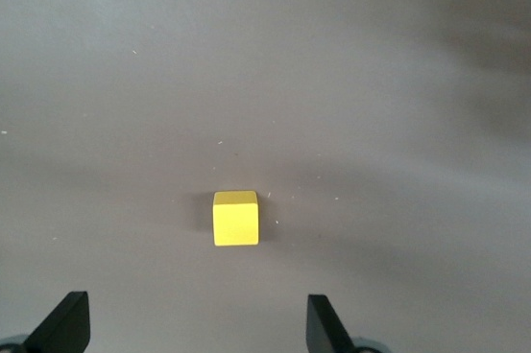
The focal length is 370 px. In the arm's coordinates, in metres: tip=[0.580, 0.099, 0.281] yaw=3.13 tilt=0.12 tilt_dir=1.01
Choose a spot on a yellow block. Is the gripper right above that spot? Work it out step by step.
Yellow block: at (235, 207)
Spot straight below the gripper: (229, 165)
Offset right in the picture ≈ 0.008 m
Offset up in the picture ≈ -0.036 m
Picture right, in the arm's axes = (cos(yaw), sin(yaw)) = (cos(3.13), sin(3.13)) = (-1.000, 0.012)
Picture up, in the arm's axes = (-sin(yaw), cos(yaw)) = (-0.012, -1.000)
Move = offset right × picture right + offset up × picture up = 0.008 × (-1.000, 0.012) + (-0.036) × (-0.012, -1.000) = (-0.008, 0.036) m
Goal = tip + move = (0.580, 0.099) + (-0.008, 0.036) = (0.572, 0.135) m
Length of the move = √((-0.008)² + 0.036²) = 0.037 m
Lined up (within 0.02 m)? 0.037 ≥ 0.02, so no
